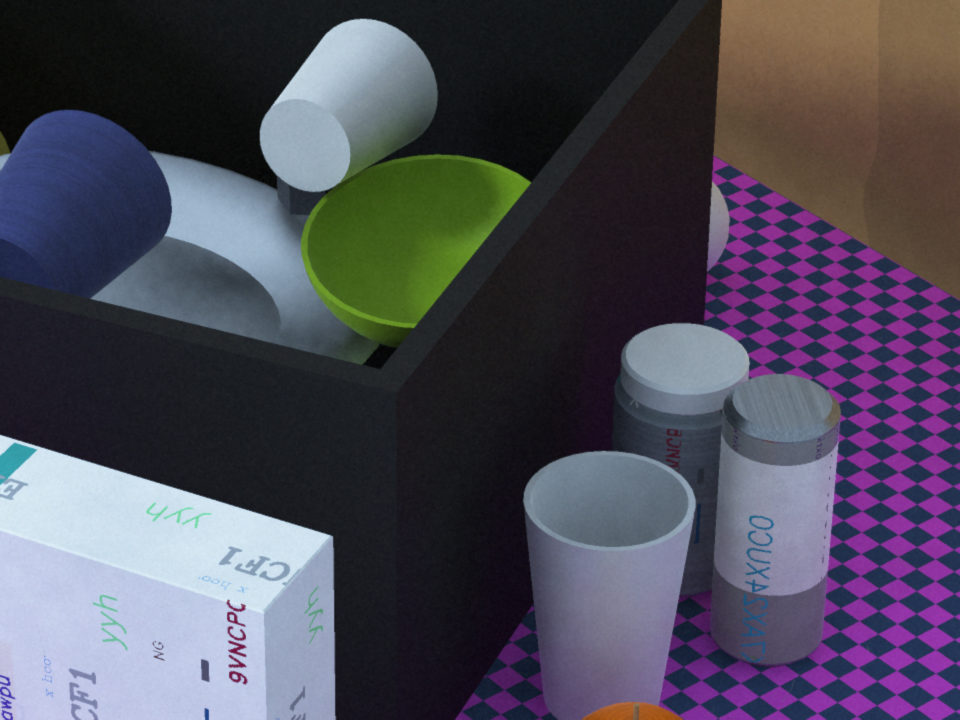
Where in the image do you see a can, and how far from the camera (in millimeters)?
[774,519], 1625 millimeters

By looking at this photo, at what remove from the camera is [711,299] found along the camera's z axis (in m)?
1.94

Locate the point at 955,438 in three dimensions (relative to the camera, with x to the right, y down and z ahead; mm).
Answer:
(243, 40, 1836)

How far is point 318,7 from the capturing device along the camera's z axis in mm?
1866

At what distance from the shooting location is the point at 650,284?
1778 millimetres

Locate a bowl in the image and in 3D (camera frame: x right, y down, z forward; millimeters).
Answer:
[402,237], at (-38, -61, 1780)

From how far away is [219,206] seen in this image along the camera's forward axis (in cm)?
182.9

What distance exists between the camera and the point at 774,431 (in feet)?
5.26

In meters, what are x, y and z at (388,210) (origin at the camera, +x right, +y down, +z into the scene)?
(-0.045, -0.074, 1.779)

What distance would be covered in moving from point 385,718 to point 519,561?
5.61 inches

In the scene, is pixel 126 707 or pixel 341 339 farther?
pixel 341 339

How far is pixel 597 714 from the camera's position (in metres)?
1.55

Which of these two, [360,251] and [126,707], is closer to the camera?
[126,707]

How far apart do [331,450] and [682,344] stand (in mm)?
247

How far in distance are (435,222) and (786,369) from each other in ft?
0.73

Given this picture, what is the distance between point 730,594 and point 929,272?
416 mm

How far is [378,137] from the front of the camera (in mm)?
1750

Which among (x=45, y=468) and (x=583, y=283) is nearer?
(x=45, y=468)

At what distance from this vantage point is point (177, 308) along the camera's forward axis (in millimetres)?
1756
